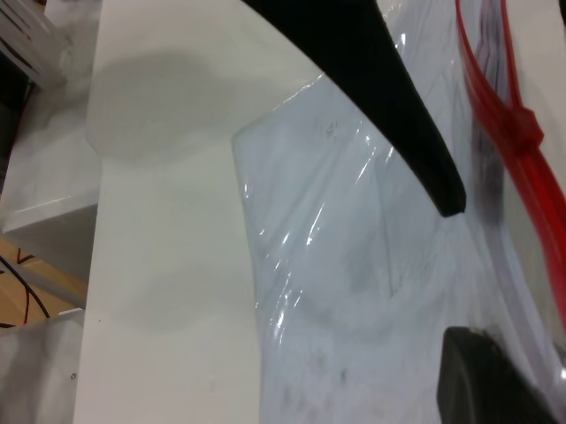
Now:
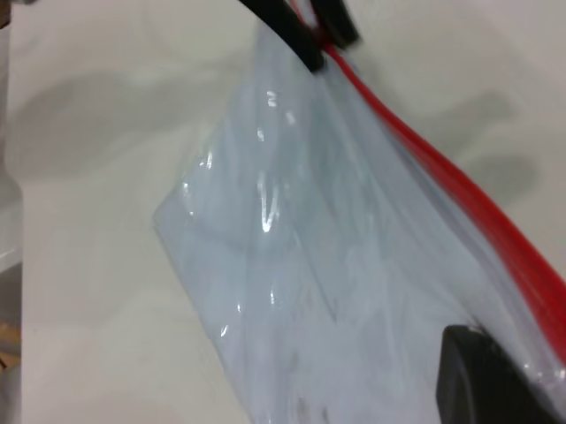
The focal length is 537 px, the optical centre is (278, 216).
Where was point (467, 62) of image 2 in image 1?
out of view
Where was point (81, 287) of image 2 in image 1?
[162, 288]
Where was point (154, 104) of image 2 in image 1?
[267, 98]
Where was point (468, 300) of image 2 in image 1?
out of view
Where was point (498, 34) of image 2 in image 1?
out of view
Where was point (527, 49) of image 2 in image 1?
out of view
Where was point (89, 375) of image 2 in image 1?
[159, 391]
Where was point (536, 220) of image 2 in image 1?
out of view
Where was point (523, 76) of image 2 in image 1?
out of view
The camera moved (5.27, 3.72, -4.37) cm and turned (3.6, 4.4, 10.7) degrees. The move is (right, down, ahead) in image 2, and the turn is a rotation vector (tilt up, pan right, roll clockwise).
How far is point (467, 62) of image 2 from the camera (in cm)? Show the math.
Same point in image 1: out of view, so can't triangulate
Estimated depth ~ 35.5 cm
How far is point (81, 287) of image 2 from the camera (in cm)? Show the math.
Same point in image 1: (162, 288)
Lens distortion: small
Corrected for the turn = (162, 288) rotated by (-3.6, -4.4, -10.7) degrees = (136, 349)
Parallax in y = 349 - 287 = 62 px
Pixels from centre = 349 - 216 = 133 px
Depth = (focal length * move down - pixels from centre * move ahead) / parallax = (537 * 3.72 - 133 * (-4.37)) / 62 = (1997.64 - (-581.21)) / 62 = 2578.85 / 62 = 41.6 cm
